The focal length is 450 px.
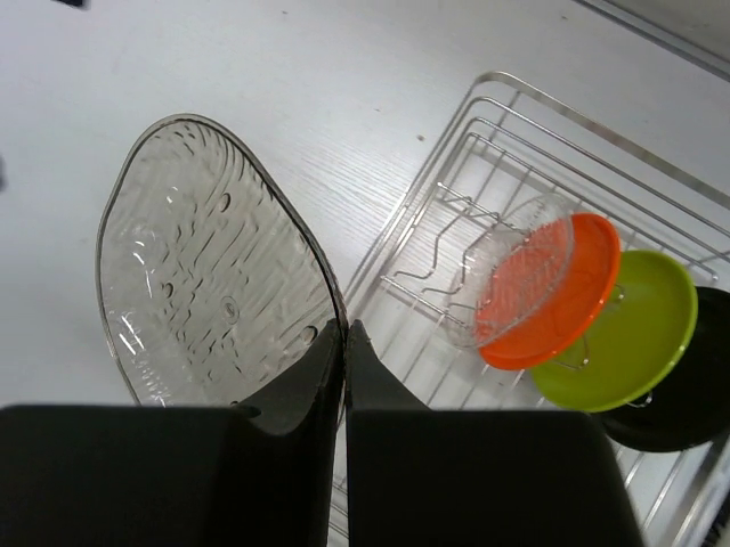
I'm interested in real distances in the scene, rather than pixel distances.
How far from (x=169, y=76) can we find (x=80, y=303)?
0.868 feet

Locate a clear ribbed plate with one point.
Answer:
[205,262]

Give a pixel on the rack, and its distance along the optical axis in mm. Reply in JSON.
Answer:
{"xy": [478, 137], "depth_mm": 466}

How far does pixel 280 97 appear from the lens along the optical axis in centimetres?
48.0

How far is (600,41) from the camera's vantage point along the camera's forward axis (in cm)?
46.9

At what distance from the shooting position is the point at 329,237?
0.466m

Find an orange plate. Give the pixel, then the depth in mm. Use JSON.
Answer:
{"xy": [570, 296], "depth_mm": 334}

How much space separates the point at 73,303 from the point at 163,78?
10.39 inches

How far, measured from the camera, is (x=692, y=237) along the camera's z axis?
0.432 m

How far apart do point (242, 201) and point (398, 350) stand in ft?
1.025

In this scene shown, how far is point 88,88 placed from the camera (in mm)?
490

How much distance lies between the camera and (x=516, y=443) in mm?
32

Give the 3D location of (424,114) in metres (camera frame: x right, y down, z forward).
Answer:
(0.063, -0.176, 0.472)

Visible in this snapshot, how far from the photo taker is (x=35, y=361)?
468 millimetres

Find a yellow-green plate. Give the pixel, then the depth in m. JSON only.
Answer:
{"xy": [626, 342], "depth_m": 0.343}

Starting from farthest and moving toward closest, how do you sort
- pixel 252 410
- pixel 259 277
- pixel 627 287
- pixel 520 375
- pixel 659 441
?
pixel 520 375 > pixel 627 287 > pixel 659 441 > pixel 259 277 > pixel 252 410

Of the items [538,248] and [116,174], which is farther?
[116,174]

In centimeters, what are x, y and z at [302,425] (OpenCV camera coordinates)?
(-0.9, 2.1, 6.6)

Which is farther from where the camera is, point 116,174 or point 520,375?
point 116,174

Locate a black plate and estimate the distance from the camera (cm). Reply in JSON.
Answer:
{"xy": [684, 399], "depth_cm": 33.5}

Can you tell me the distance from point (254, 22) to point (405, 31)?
166mm

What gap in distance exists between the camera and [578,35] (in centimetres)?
47.1
